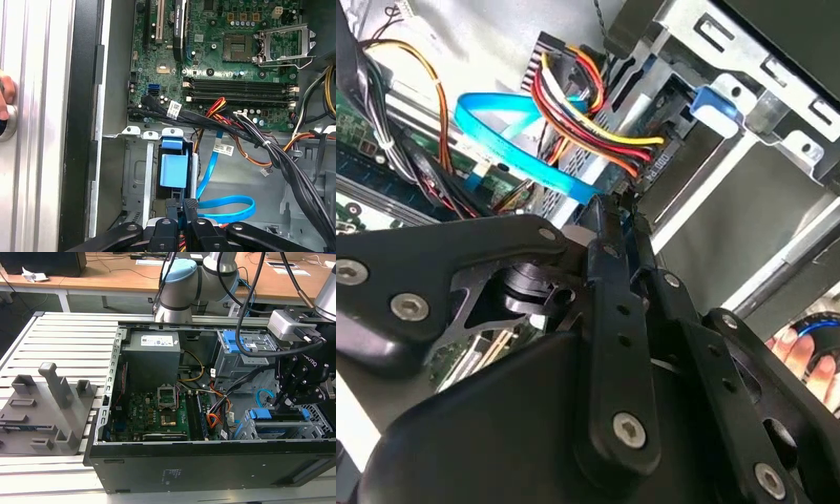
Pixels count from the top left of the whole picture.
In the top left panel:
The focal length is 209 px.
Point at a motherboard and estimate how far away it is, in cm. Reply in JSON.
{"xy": [231, 58], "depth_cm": 30.5}
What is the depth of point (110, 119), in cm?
24.0
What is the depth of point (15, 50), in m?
0.35
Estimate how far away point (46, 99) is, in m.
0.35
